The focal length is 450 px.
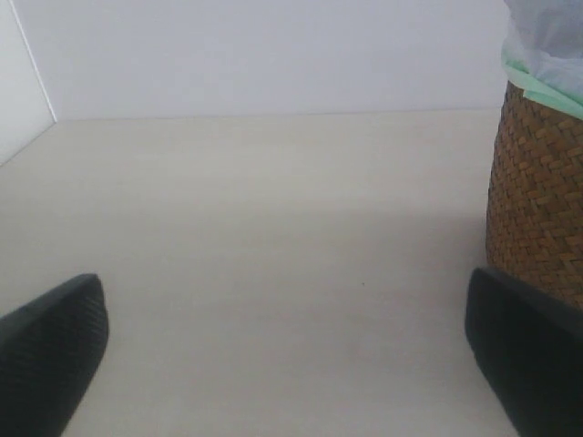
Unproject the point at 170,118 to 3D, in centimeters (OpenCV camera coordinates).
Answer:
(-18.7, -12.5, 70.6)

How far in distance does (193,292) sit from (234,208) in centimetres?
12.4

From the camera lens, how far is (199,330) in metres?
0.346

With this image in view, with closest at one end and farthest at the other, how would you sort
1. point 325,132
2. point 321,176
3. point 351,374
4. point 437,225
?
point 351,374
point 437,225
point 321,176
point 325,132

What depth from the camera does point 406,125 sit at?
2.076ft

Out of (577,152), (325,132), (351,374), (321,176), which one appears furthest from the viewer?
(325,132)

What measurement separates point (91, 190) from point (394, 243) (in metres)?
0.358

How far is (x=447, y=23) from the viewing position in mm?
602

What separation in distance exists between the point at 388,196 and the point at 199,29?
1.180 ft

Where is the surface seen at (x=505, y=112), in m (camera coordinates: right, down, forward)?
(0.149, -0.059, 0.313)

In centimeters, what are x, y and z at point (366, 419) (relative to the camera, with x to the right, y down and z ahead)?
(4.7, 13.5, 27.6)

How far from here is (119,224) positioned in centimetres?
47.0

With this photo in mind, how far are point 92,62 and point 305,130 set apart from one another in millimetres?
334

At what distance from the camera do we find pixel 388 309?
1.148ft

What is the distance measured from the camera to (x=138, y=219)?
1.561 feet

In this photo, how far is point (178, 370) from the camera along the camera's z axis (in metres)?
0.316

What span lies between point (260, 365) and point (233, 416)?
40 mm

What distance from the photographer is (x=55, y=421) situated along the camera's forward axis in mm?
98

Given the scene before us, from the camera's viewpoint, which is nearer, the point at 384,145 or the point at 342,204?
the point at 342,204

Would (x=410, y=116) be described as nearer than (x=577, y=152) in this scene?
No

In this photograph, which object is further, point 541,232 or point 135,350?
point 135,350

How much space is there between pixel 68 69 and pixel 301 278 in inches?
20.54

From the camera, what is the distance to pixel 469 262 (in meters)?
0.388
